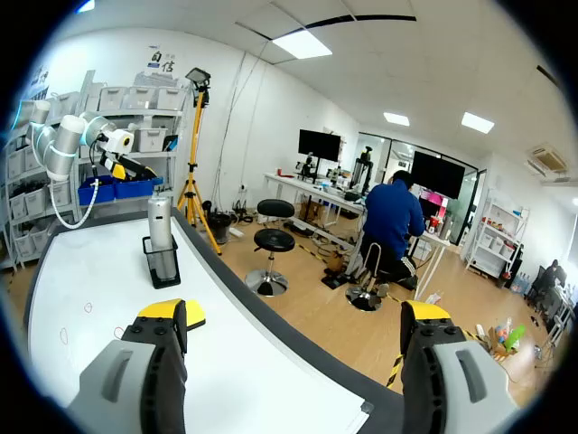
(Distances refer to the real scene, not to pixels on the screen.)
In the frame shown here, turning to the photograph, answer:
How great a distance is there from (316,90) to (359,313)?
4.12 meters

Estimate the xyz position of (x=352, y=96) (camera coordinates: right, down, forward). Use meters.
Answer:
(1.244, -2.643, 3.262)

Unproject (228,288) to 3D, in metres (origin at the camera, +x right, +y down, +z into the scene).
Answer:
(-0.152, 0.156, 0.404)

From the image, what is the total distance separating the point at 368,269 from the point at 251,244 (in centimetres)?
135.2

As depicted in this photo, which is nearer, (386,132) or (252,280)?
(252,280)

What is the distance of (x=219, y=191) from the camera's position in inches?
107.80

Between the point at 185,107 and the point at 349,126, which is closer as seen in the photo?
the point at 185,107

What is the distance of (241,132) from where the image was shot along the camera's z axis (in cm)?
262.2

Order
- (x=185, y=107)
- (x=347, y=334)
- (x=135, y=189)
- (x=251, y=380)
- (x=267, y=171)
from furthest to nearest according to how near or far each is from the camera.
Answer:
(x=267, y=171)
(x=185, y=107)
(x=135, y=189)
(x=347, y=334)
(x=251, y=380)

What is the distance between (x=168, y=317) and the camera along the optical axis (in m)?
0.07

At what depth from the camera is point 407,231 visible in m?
1.21

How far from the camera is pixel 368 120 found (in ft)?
15.37

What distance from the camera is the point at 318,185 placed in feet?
7.75

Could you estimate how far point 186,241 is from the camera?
539mm

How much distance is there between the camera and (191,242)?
0.54 m

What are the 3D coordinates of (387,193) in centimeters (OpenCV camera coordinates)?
(69.2, -20.2, 127.3)

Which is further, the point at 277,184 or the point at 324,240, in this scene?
the point at 277,184

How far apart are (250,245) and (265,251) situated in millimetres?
196

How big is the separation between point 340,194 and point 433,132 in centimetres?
377.0

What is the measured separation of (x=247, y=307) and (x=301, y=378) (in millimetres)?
188

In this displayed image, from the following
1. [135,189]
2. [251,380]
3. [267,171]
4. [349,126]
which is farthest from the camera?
[349,126]

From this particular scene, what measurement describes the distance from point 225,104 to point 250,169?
1.17 metres

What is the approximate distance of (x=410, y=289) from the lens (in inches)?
71.94
